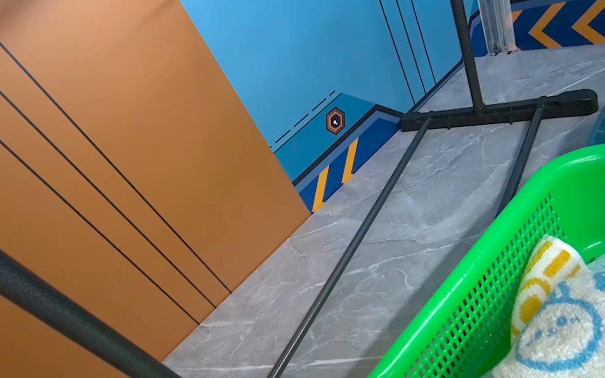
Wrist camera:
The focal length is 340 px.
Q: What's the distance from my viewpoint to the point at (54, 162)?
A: 0.441 metres or so.
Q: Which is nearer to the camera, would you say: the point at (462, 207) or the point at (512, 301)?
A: The point at (512, 301), by the look of it.
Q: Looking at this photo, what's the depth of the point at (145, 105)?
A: Depth: 0.481 metres.
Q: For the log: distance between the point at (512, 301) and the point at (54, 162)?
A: 0.549 metres
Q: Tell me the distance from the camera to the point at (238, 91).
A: 0.545 metres or so.
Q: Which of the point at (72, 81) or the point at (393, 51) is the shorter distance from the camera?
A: Closer: the point at (72, 81)
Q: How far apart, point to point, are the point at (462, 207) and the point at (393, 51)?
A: About 0.351 metres apart.
